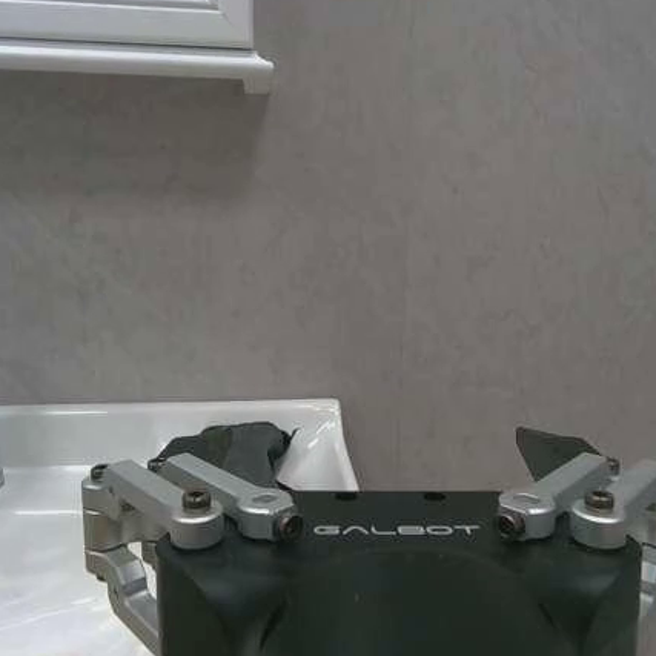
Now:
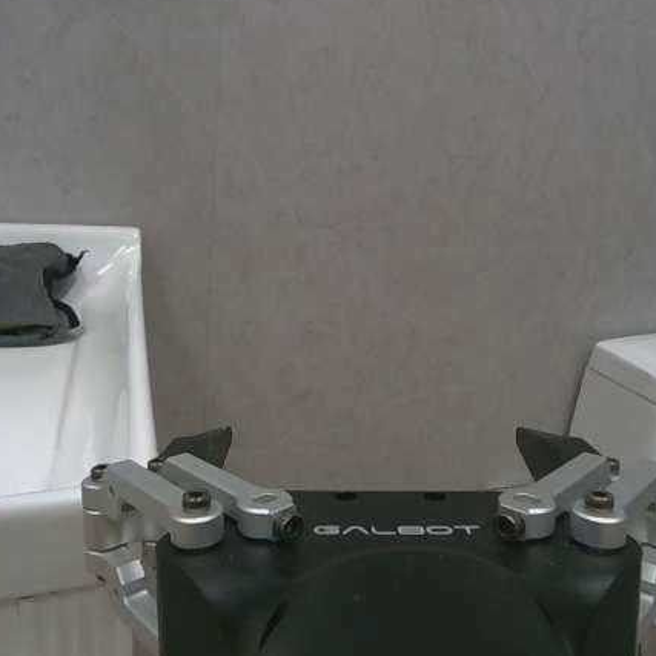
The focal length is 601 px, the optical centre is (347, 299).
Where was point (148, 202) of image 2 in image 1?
[345, 374]
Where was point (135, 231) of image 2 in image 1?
[335, 403]
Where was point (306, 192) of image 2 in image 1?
[486, 356]
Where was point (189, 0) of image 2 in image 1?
[380, 202]
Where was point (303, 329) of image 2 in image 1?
[486, 483]
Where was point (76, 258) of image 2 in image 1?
[290, 436]
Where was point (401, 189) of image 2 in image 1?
[578, 346]
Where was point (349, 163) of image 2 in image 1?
[526, 326]
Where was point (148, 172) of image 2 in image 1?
[345, 349]
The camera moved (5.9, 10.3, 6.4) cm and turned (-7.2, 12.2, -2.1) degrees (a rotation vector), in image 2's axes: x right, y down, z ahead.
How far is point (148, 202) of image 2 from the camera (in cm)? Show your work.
In image 1: (345, 374)
Lens distortion: small
Corrected for the turn = (345, 374) rotated by (7.2, -12.2, 2.1) degrees = (214, 296)
Parallax in y = 296 − 202 = 94 px
Pixels from centre = 296 − 299 = -3 px
Depth = (focal length × move down − pixels from centre × move ahead) ÷ parallax = (601 × 10.3 − (-3) × 6.4) ÷ 94 = (6190.3 − (-19.2)) ÷ 94 = 6209.5 ÷ 94 = 66.1 cm
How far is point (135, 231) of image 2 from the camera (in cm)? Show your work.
In image 1: (335, 403)
Lens distortion: small
Corrected for the turn = (335, 403) rotated by (7.2, -12.2, 2.1) degrees = (203, 325)
Parallax in y = 325 − 231 = 94 px
Pixels from centre = 325 − 299 = 26 px
Depth = (focal length × move down − pixels from centre × move ahead) ÷ parallax = (601 × 10.3 − 26 × 6.4) ÷ 94 = (6190.3 − 166.4) ÷ 94 = 6023.9 ÷ 94 = 64.1 cm
